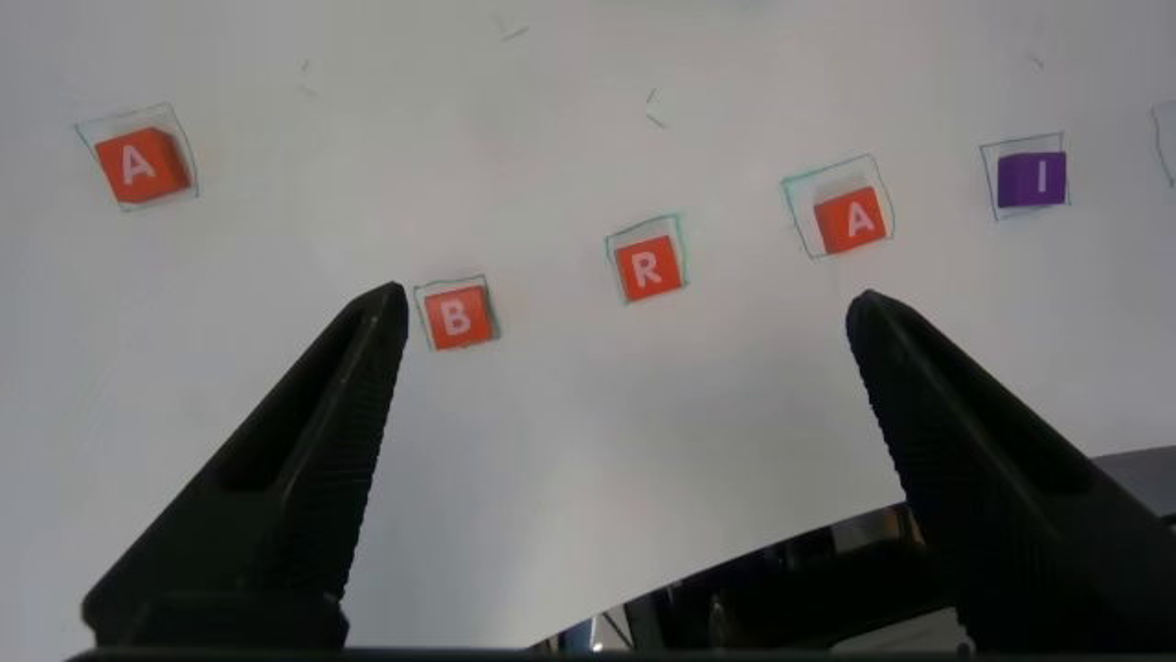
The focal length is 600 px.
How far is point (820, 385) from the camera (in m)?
0.350
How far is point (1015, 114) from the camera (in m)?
0.345
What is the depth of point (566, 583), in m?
0.346
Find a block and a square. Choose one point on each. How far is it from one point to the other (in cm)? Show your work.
Block: pixel (1031, 173), depth ≈ 33.4 cm
Square: pixel (818, 186), depth ≈ 33.9 cm
Difference across the image ≈ 12.1 cm
Depth difference = 33.9 - 33.4 = 0.5 cm
Straight-line distance = √(difference across the image² + depth difference²) = √(12.1² + 0.5²) = 12.1 cm
